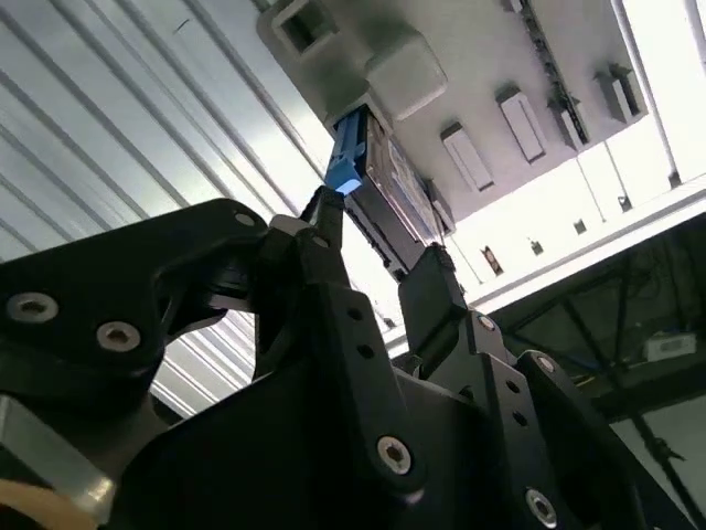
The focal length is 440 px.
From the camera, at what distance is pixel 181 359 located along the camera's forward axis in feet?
1.62

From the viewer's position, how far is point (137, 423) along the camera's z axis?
0.209 ft

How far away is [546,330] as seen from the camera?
1404mm

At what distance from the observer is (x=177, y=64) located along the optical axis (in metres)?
0.33

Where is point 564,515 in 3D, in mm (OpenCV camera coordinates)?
(33, 39, 68)

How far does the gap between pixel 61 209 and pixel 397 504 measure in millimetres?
441

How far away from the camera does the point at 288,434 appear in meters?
0.07

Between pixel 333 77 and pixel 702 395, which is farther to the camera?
pixel 702 395

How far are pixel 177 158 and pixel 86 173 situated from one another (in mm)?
84

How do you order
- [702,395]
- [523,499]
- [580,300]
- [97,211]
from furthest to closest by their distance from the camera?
1. [702,395]
2. [580,300]
3. [97,211]
4. [523,499]

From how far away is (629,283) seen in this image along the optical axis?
1.36m

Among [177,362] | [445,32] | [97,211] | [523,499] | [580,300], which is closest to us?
[523,499]

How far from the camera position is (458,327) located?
0.12 m

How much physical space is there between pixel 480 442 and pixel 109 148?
38.5 centimetres

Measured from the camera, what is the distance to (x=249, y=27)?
1.022 feet

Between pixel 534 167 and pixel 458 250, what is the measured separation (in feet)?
0.32

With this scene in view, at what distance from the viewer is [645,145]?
34.5cm

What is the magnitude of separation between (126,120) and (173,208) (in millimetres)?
81

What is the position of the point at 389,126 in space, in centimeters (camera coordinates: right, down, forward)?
(2.8, -9.9, 31.9)

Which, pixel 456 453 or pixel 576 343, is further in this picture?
pixel 576 343

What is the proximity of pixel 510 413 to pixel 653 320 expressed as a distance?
1673mm

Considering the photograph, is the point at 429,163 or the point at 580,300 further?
the point at 580,300

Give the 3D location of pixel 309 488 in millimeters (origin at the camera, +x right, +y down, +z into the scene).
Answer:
(-6, 32, 63)
